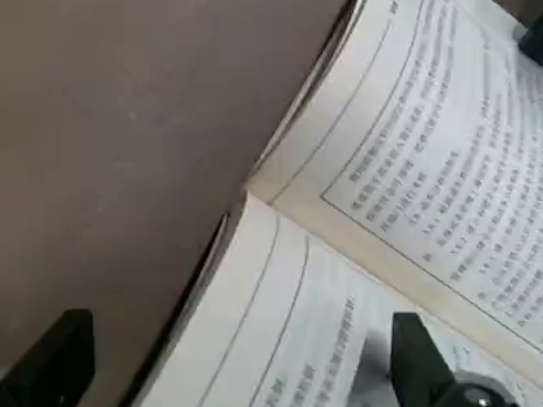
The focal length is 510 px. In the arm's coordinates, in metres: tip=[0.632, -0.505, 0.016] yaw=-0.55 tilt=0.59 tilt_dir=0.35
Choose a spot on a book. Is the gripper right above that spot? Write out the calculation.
Book: at (460, 184)
Where the gripper would land: (245, 319)
Error right in the image ≈ 0.078 m
Error up in the image ≈ 0.048 m
Image right, in the arm's axes = (cos(yaw), sin(yaw)) = (cos(-0.55), sin(-0.55)) = (0.853, -0.523)
Image up, in the arm's axes = (-sin(yaw), cos(yaw)) = (0.523, 0.853)
Move = error right × image right + error up × image up = 0.078 × (0.853, -0.523) + 0.048 × (0.523, 0.853) = (0.092, 0.000) m
Goal = tip + move = (0.632, -0.505) + (0.092, 0.000) = (0.724, -0.505) m
Distance to move = √(0.092² + 0.000²) = 0.092 m
Lined up (within 0.02 m)? 0.092 ≥ 0.02, so no
